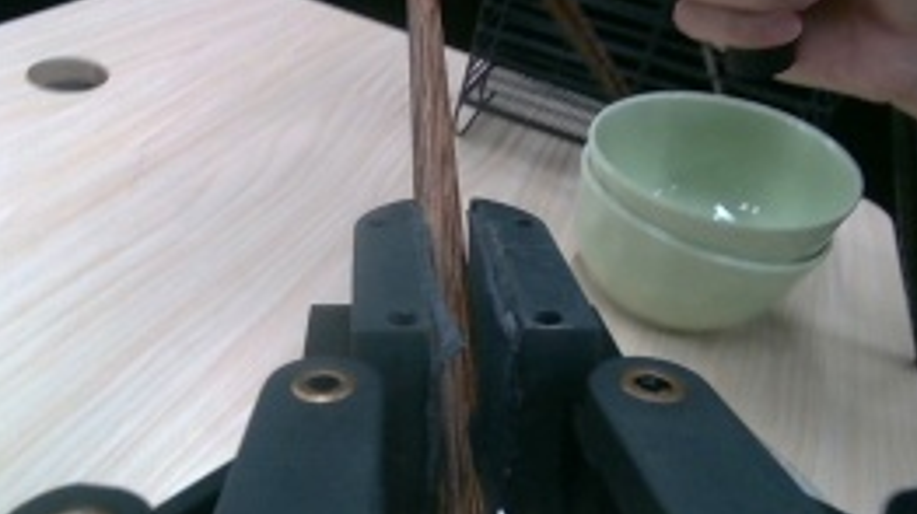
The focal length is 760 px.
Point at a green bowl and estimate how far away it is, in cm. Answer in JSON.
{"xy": [687, 288], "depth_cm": 34.2}
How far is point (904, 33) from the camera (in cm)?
26.4
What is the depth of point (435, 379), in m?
0.078
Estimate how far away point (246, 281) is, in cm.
35.7
